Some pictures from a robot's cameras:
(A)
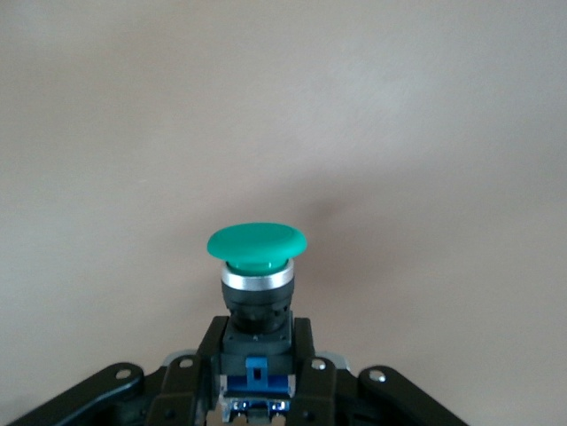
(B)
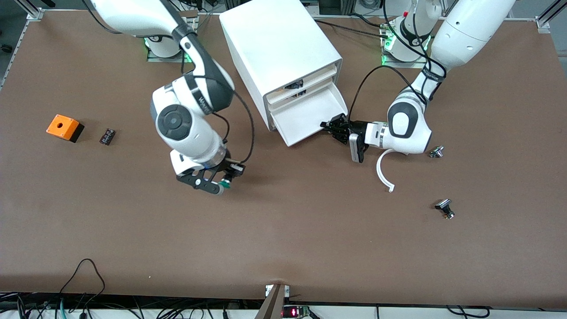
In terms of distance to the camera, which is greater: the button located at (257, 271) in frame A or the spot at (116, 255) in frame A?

spot at (116, 255) in frame A

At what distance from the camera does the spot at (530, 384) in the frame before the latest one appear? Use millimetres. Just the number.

351

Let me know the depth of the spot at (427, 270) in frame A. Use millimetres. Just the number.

342

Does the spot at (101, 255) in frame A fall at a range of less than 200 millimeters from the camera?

No

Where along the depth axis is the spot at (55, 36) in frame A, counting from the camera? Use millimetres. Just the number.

343

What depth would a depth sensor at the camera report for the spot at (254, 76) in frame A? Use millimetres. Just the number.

328

